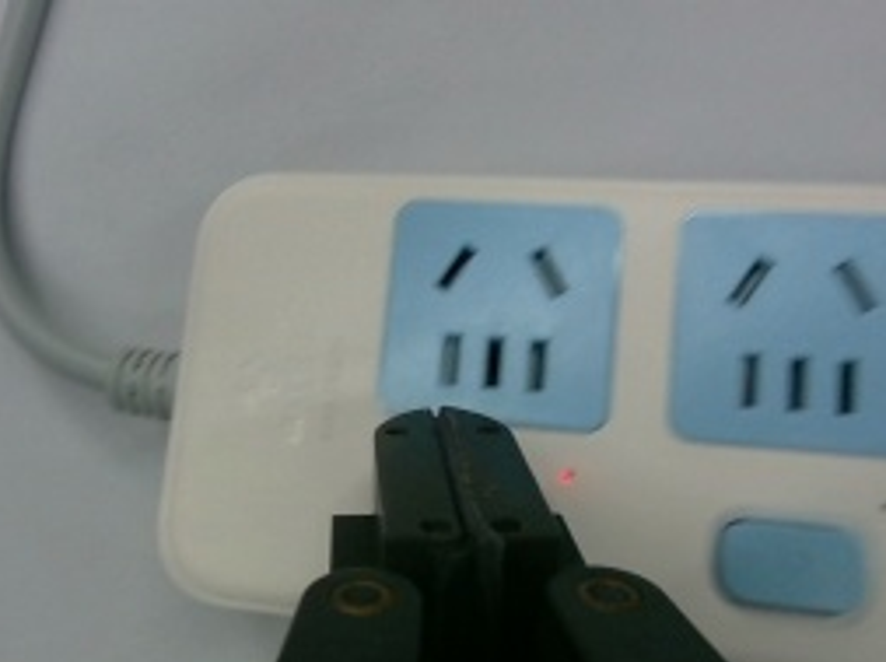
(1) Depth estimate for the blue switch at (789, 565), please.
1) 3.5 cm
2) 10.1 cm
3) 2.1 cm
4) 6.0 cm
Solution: 2
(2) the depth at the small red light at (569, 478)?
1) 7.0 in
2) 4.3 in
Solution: 2
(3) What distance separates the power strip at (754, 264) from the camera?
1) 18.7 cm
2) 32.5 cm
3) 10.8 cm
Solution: 3
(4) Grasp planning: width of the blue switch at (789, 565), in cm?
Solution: 1.2 cm
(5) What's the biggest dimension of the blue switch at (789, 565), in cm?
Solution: 1.9 cm
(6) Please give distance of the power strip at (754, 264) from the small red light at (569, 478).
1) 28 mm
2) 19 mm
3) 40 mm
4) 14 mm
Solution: 3
